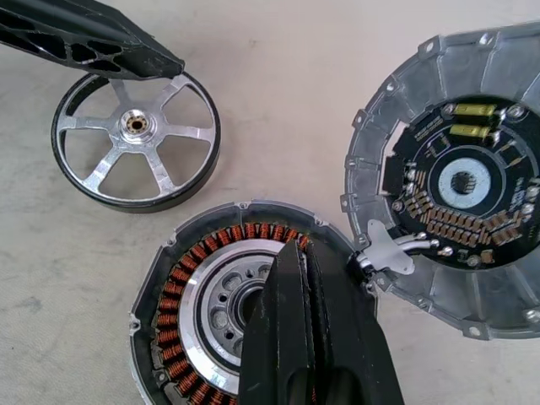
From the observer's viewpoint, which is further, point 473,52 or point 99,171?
point 99,171

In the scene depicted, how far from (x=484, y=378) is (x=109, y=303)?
167 mm

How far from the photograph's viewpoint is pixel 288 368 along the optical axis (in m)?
0.06

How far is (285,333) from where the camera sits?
6.4 centimetres

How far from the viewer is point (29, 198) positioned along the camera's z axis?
0.572 ft

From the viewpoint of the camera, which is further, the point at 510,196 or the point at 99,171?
the point at 99,171

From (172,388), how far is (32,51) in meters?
0.13

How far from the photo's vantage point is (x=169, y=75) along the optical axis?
5.18 inches

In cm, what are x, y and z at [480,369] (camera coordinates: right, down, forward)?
(9.3, 7.2, 14.3)

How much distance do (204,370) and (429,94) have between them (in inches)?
4.80

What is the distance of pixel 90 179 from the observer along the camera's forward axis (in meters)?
0.16

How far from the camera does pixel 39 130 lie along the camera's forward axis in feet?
0.65

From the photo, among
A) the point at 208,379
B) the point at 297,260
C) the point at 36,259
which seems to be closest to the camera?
the point at 297,260

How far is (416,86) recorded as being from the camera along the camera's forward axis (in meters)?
0.11

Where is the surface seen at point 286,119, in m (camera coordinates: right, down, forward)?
(0.013, -0.053, 0.211)

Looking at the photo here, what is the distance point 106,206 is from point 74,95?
0.194ft

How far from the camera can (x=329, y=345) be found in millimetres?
62
